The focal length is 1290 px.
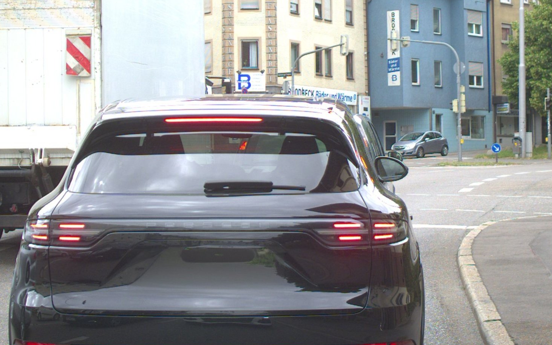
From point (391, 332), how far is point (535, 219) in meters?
14.0

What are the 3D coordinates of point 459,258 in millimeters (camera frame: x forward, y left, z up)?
(14212, -2006, -929)

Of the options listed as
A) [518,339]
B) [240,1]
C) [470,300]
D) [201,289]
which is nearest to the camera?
[201,289]

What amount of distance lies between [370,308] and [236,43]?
6358cm

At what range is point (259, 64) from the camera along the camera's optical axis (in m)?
74.2

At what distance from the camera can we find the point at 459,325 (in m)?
9.52

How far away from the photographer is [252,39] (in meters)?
68.9

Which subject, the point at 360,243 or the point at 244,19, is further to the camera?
the point at 244,19

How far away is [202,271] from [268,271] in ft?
0.93

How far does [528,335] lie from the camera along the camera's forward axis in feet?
28.7

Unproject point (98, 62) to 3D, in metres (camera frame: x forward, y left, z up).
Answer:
(12.96, 1.78, 1.10)

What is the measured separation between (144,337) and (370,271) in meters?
1.03

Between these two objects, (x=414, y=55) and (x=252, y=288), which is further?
(x=414, y=55)

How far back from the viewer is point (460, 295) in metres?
11.2

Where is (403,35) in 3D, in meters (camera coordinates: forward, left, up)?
(78.19, -7.67, 8.23)

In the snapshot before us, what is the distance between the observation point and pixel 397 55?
3083 inches

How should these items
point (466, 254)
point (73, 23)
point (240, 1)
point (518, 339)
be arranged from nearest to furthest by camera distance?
point (518, 339) → point (73, 23) → point (466, 254) → point (240, 1)

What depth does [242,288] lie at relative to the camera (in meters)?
5.59

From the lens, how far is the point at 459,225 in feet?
61.6

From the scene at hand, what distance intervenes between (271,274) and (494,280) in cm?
645

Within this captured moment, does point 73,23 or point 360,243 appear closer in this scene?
point 360,243

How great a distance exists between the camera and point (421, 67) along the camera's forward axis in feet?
257

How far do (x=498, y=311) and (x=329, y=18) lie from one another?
64.2m
